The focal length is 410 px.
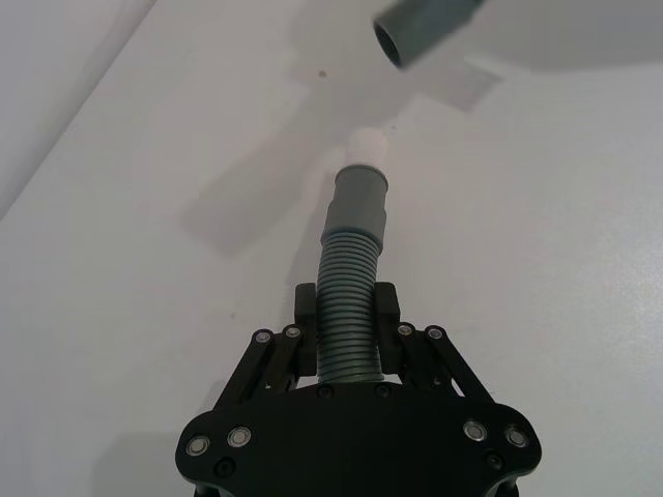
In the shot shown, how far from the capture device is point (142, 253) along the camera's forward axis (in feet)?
0.819

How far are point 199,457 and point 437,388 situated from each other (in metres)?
0.068

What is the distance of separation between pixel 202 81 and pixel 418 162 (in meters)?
0.162

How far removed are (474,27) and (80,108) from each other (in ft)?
0.947

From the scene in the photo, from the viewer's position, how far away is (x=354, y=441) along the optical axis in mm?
91

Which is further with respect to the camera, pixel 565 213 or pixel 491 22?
pixel 491 22

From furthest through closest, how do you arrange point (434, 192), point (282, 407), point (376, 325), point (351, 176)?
1. point (434, 192)
2. point (351, 176)
3. point (376, 325)
4. point (282, 407)

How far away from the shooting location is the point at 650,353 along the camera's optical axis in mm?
179

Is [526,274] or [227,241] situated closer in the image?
[526,274]

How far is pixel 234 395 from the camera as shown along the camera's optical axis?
116 millimetres

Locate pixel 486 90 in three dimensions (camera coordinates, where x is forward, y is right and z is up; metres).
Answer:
(0.235, 0.090, 0.093)

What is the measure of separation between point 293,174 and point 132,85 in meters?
0.148

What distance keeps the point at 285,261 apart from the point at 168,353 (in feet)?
0.273

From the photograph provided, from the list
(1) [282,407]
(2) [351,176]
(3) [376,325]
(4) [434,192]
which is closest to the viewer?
(1) [282,407]

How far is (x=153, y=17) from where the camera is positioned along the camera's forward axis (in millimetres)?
307

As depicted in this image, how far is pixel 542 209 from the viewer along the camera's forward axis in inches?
8.22

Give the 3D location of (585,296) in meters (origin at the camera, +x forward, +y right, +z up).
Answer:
(0.192, 0.121, -0.022)

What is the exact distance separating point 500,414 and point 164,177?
0.784ft

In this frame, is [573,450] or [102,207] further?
[102,207]

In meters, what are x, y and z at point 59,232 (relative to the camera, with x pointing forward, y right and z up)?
(0.268, -0.180, 0.012)

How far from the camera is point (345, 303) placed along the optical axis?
15.4 centimetres

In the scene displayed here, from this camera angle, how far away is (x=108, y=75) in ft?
0.977

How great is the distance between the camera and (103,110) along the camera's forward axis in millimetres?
289
